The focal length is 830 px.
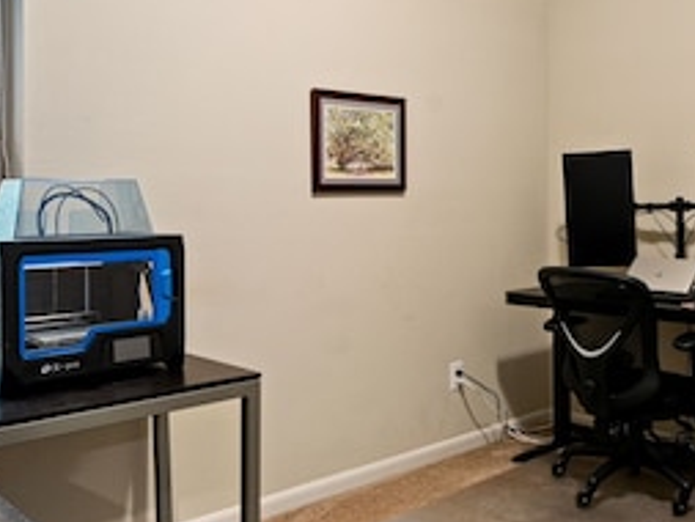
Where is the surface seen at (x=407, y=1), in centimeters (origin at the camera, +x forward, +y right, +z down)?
(366, 28, -116)

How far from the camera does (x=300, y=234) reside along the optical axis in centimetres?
335

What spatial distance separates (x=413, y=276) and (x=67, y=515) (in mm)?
1672

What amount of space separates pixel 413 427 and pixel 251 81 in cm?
169

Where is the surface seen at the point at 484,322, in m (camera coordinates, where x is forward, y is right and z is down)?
(4.08, 0.69, 0.30)

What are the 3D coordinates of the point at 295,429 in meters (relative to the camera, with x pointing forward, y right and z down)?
(3.38, -0.19, 0.66)

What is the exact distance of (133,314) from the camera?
2483mm

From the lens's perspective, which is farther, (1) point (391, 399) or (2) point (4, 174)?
(1) point (391, 399)

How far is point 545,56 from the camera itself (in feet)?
14.0

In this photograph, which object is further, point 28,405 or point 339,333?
point 339,333

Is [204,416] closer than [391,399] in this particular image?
Yes

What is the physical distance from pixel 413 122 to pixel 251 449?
1840mm

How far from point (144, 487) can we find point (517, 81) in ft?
8.41

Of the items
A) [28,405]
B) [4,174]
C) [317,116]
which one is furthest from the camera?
[317,116]

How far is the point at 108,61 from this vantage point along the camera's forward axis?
9.29 ft

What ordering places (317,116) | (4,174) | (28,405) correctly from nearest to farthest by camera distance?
1. (28,405)
2. (4,174)
3. (317,116)

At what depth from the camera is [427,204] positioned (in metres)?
3.80

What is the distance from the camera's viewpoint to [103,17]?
2.81 meters

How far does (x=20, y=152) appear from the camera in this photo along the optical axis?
272cm

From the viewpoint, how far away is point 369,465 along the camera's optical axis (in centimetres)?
362

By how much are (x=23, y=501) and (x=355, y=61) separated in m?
2.00

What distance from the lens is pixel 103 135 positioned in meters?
2.83

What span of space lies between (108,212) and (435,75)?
167cm
